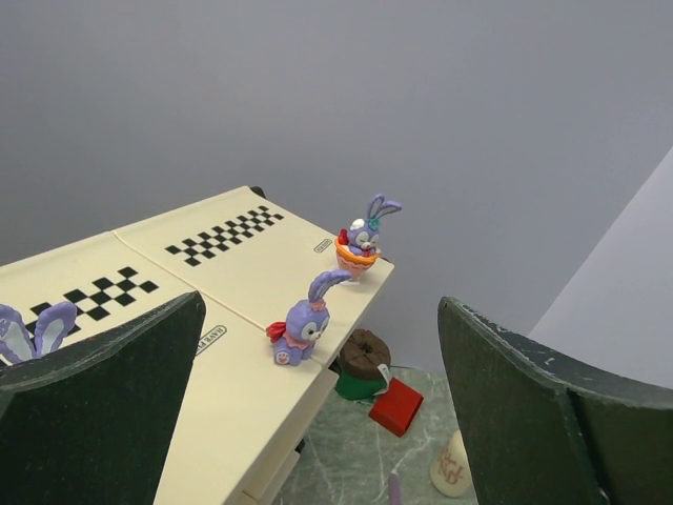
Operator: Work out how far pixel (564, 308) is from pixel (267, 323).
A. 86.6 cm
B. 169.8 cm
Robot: A
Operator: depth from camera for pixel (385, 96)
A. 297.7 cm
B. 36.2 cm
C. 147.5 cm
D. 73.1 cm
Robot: D
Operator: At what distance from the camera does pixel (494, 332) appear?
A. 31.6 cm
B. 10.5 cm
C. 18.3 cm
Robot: B
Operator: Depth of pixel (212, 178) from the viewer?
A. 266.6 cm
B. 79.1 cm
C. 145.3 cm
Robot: B
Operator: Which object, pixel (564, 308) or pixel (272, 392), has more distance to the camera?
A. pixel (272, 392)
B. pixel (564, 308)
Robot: B
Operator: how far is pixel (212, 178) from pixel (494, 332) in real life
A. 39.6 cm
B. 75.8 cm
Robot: B
